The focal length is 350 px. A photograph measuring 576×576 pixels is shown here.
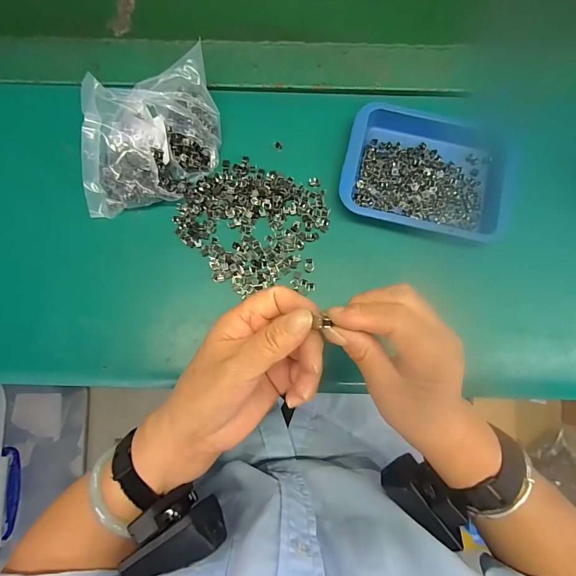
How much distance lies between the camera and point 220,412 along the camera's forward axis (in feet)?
0.696

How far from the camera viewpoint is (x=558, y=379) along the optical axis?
30.6 centimetres

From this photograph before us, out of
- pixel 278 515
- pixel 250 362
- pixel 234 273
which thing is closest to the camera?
pixel 250 362

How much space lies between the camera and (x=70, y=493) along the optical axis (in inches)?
10.19

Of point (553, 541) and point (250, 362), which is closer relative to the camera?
point (250, 362)

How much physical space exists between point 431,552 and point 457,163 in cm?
33.1

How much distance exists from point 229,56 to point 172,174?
0.146m

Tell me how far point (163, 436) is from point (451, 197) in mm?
322

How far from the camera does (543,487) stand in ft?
0.838

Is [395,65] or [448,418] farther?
[395,65]

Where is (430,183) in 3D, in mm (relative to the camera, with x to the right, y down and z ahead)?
(139, -102, 338)

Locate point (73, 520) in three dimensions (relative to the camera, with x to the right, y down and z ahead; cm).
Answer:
(-15.5, 16.7, 25.0)

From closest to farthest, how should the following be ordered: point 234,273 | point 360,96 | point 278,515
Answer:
point 278,515
point 234,273
point 360,96

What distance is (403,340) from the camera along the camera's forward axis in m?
0.195

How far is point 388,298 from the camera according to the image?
0.206m

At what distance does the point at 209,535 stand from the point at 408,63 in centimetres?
45.1

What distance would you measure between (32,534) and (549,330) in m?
0.465

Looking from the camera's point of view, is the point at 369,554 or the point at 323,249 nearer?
the point at 369,554

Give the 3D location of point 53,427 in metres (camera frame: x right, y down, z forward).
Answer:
(-0.592, 0.351, 0.875)

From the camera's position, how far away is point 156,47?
381 mm

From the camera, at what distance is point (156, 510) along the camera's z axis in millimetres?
220

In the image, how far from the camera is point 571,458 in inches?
36.10

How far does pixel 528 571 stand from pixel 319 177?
357mm
